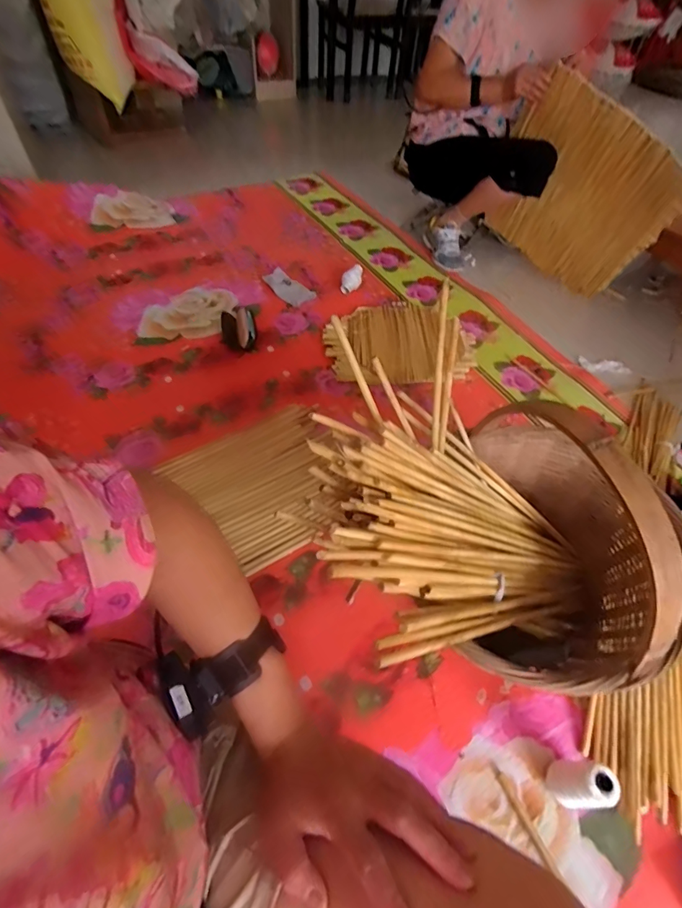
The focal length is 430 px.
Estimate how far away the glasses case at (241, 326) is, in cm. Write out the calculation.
Edge pixels: (238, 306), (238, 352)
Physical span ≈ 13.3 cm
Span in the image = 352 - 306 = 46 px
Distance = focal length · physical span / span in the image = 430 · 13.3 / 46 = 124.3 cm
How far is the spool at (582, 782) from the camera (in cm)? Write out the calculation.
Edge pixels: (545, 785), (620, 785)
Physical span ≈ 10.5 cm
Span in the image = 620 - 545 = 75 px
Distance = focal length · physical span / span in the image = 430 · 10.5 / 75 = 60.2 cm
